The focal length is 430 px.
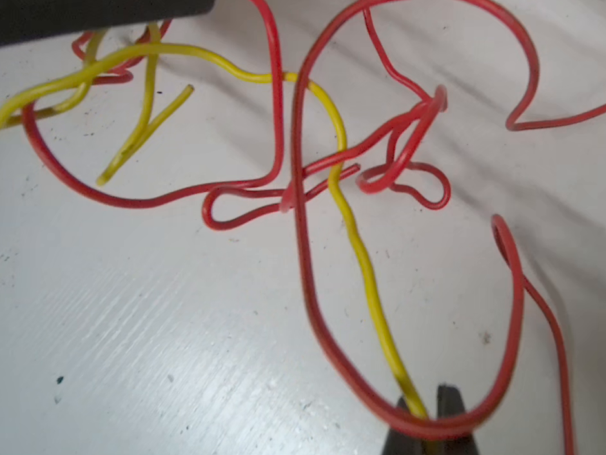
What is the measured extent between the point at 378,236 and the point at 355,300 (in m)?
0.026

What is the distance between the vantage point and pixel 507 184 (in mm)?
166

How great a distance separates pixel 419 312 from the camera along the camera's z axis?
17.2 cm

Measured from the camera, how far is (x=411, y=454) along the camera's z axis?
77 mm

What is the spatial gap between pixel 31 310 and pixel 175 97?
0.351 feet

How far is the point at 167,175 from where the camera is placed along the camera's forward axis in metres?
0.227

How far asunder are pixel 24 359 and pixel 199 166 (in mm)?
104

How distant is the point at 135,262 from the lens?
0.224 metres

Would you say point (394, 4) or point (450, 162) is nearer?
point (450, 162)

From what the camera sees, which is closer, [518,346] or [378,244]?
[518,346]

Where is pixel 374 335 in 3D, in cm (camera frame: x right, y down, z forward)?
(3.0, 4.0, 17.8)

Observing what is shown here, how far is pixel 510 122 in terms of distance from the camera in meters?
0.169

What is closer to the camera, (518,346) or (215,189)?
(518,346)

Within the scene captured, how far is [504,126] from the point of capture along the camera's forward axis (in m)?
0.170

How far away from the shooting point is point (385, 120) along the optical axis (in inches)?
7.51

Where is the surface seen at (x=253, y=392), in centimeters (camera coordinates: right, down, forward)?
(-1.6, 6.0, 19.3)

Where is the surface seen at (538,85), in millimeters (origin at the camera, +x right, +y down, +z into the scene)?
(102, -58, 166)

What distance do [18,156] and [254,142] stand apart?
0.404 feet

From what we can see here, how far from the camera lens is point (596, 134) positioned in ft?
0.506

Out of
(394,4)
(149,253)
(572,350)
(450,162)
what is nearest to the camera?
(572,350)

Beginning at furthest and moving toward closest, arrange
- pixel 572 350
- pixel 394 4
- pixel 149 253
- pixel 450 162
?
pixel 149 253 > pixel 394 4 > pixel 450 162 > pixel 572 350

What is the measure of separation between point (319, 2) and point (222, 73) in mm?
58

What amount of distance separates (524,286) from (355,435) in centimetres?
8.3
